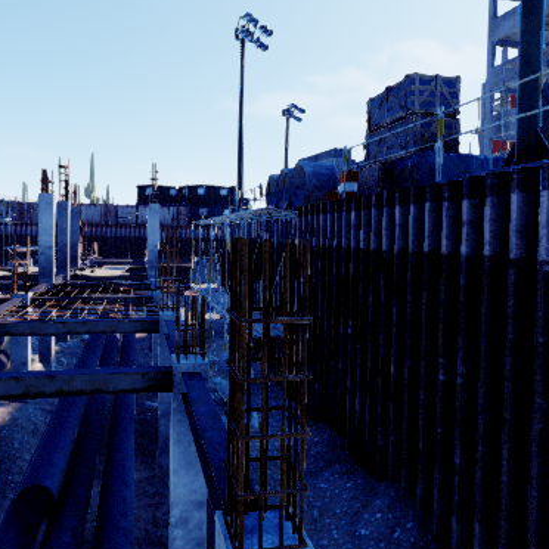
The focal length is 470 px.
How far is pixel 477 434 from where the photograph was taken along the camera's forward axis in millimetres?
7547

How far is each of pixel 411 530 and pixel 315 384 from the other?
574 cm

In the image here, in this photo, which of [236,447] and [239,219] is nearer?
[236,447]

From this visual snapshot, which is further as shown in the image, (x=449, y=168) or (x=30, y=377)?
(x=449, y=168)

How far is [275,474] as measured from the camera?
11398mm

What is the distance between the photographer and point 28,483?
26.6ft

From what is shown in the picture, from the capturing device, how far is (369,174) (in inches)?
486

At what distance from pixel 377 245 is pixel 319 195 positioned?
624cm

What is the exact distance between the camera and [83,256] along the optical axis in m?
48.8

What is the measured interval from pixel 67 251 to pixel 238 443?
25201 mm

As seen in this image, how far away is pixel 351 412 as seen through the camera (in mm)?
11806

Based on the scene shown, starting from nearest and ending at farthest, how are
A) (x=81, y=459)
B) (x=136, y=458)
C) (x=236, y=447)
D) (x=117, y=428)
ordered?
(x=236, y=447) < (x=81, y=459) < (x=117, y=428) < (x=136, y=458)

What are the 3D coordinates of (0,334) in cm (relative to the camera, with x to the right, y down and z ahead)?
(-717, 154, 1193)

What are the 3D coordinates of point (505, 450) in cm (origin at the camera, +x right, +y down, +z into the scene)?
(320, 245, 701)

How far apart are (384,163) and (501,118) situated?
3333cm

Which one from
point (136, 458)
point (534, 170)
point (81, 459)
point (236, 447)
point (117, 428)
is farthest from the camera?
point (136, 458)

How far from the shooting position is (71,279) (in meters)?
26.2

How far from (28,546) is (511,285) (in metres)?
8.62

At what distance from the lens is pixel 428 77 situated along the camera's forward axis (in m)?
10.7

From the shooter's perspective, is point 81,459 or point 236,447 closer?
point 236,447

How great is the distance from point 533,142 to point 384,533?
23.4 feet

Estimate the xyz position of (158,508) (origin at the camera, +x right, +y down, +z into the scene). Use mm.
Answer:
(-2770, 5476, 11259)

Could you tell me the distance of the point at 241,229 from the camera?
76.2ft
